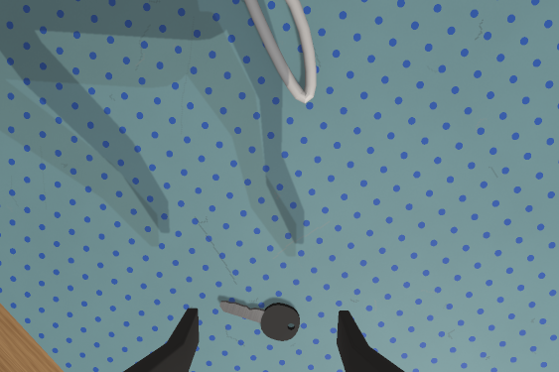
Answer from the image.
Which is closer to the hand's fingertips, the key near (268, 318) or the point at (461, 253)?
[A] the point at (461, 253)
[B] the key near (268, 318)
[B]
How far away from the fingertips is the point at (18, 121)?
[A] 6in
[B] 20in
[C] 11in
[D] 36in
[A]
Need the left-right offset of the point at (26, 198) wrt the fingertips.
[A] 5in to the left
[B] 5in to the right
[A]
